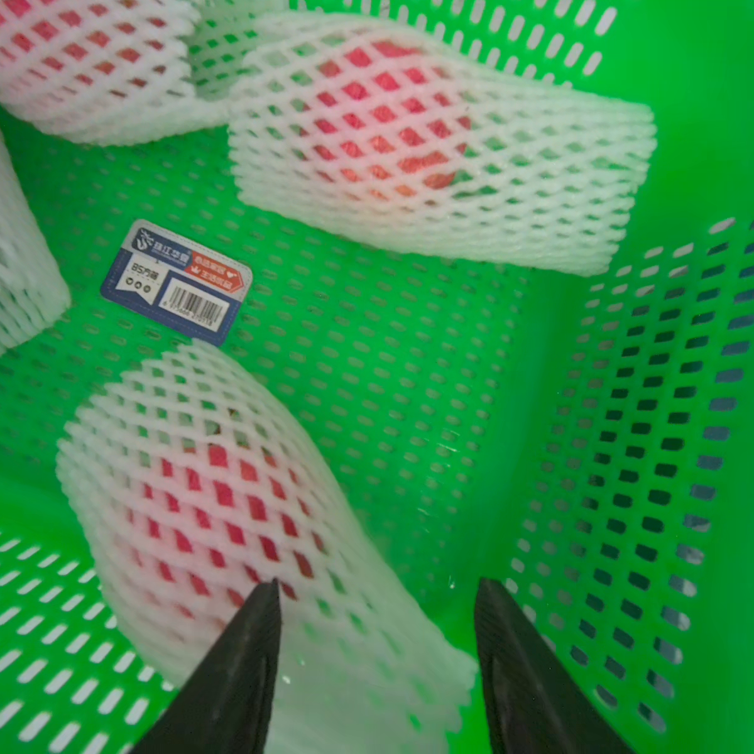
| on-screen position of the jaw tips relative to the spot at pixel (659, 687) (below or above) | above |
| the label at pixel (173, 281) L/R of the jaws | left |
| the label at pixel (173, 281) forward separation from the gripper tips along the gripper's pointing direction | 10.8 cm |
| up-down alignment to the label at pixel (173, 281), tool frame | 3.9 cm up |
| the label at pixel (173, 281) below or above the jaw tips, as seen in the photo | above |
